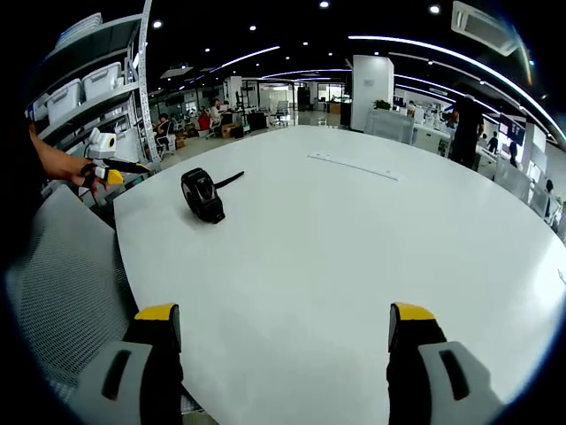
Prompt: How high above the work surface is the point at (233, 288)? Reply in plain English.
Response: Measured up from the work surface, the point at (233, 288) is at 0 mm.

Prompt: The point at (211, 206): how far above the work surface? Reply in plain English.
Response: The point at (211, 206) is 29 mm above the work surface.

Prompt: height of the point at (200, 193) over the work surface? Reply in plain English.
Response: The point at (200, 193) is 56 mm above the work surface.

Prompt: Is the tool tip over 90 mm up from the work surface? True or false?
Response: false

